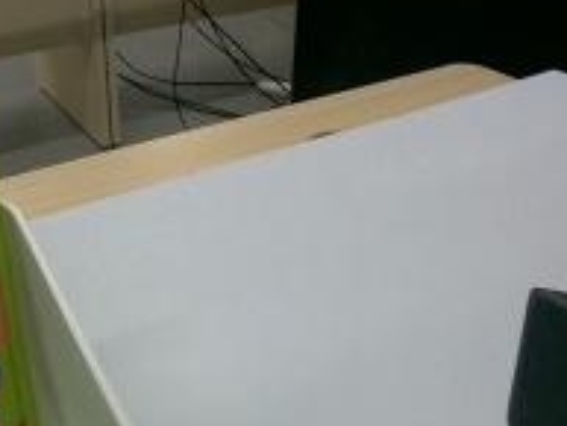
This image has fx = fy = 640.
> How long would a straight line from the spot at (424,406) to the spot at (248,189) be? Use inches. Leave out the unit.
8.2
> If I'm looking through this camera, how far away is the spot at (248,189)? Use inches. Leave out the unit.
18.1
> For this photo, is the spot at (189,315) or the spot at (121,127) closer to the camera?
spot at (189,315)
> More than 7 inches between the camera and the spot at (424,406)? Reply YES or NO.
YES
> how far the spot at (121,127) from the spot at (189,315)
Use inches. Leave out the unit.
65.0
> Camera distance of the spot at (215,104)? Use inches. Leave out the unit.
82.1
